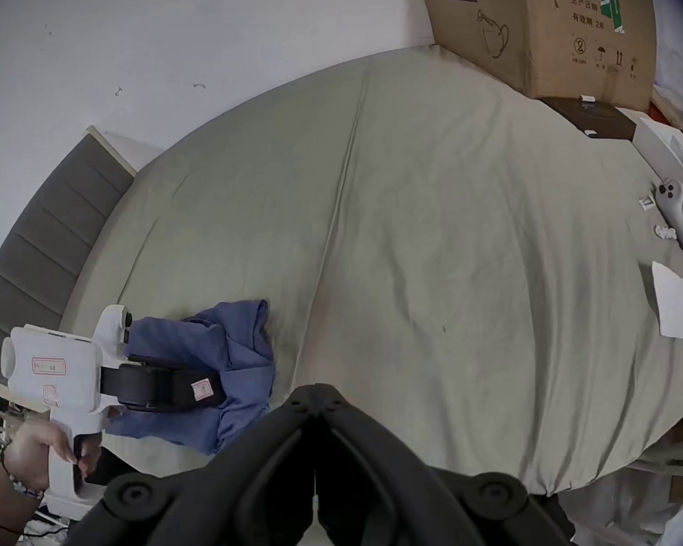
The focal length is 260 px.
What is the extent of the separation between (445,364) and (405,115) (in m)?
0.428

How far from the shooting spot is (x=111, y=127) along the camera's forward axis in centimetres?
77.1

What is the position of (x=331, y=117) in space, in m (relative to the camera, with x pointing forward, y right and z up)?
(0.500, -0.014, 0.336)

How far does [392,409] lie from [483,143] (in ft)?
1.243

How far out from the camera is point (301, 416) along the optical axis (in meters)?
0.080

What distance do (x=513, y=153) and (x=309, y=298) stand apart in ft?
1.163

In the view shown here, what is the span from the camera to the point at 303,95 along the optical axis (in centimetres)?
64.7

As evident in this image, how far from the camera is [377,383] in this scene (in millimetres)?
216

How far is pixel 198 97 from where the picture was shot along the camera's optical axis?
0.801 metres

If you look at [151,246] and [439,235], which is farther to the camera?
[151,246]

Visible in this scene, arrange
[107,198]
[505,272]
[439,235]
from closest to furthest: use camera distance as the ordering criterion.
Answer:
[505,272]
[439,235]
[107,198]

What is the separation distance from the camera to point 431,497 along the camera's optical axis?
0.142 feet

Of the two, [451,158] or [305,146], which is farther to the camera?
[305,146]

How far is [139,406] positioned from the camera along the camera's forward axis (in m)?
0.159

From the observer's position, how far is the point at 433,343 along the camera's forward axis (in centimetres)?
22.0

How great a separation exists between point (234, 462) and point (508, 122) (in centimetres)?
53.3

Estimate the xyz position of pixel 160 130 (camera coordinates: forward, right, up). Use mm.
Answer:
(876, -799, 665)

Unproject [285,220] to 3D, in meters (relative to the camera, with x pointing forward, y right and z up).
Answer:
(0.360, -0.079, 0.076)

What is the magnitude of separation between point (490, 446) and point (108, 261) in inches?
35.83

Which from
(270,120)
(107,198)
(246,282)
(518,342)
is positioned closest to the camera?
(518,342)

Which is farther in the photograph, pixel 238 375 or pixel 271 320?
pixel 271 320

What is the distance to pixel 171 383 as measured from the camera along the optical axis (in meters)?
0.196

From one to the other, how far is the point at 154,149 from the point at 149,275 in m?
0.954
